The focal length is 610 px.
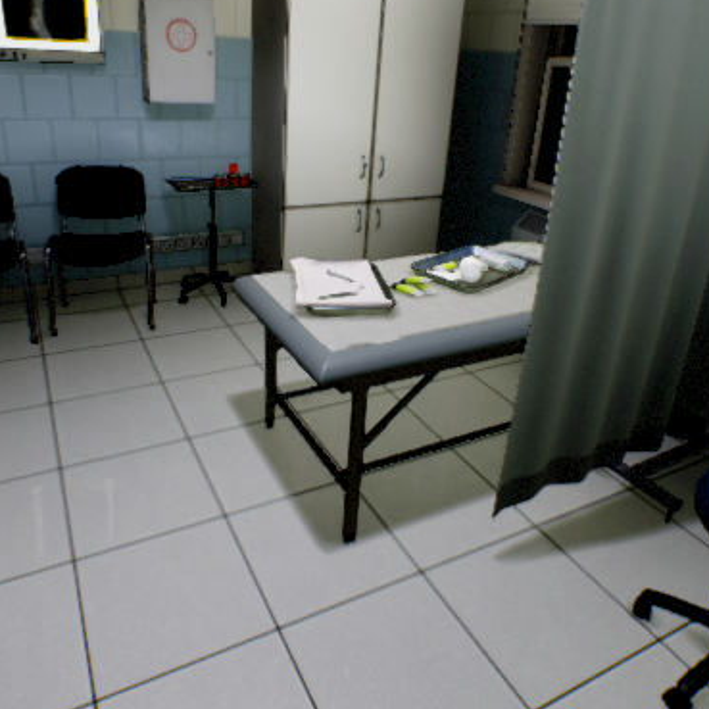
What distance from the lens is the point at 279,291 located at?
2.24 metres

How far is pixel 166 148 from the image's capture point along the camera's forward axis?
3746 millimetres

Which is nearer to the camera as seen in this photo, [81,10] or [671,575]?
[671,575]

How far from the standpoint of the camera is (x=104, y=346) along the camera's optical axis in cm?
330

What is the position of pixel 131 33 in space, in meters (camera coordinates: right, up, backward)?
(-1.31, 1.89, -3.35)

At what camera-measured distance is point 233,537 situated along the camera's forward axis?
7.17 ft

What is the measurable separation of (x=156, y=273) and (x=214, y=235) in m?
0.55

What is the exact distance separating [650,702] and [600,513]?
0.73 metres

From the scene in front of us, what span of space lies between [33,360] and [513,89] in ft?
10.9

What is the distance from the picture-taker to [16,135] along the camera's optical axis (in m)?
3.32

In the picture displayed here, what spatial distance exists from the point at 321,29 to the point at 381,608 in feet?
9.63

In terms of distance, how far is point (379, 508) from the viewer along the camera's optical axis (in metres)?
2.37

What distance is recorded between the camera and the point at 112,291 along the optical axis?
3.98 meters

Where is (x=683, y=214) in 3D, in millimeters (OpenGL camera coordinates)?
(1037, 456, -1941)

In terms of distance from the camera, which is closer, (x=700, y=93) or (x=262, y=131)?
(x=700, y=93)

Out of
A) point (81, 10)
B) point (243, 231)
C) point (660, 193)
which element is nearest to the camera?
point (660, 193)

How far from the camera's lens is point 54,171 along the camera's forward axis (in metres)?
3.50

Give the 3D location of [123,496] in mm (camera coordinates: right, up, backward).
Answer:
(-852, -504, -2314)

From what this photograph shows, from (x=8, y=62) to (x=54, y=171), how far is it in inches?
25.0

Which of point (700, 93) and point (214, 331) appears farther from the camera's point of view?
point (214, 331)

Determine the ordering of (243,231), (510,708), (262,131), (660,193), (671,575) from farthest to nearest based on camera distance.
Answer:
1. (243,231)
2. (262,131)
3. (671,575)
4. (660,193)
5. (510,708)

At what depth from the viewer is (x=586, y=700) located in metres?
1.78

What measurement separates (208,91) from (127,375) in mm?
1773
